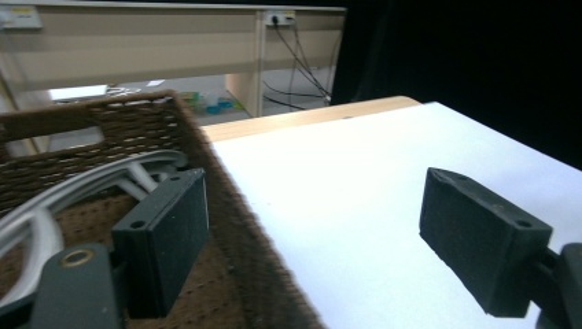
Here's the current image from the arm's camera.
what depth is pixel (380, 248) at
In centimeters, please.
34.5cm

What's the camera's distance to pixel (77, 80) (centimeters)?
138.7cm

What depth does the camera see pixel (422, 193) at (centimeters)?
43.5cm

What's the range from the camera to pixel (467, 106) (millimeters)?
1108mm

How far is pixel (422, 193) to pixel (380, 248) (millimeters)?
137mm

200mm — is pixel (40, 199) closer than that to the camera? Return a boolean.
false

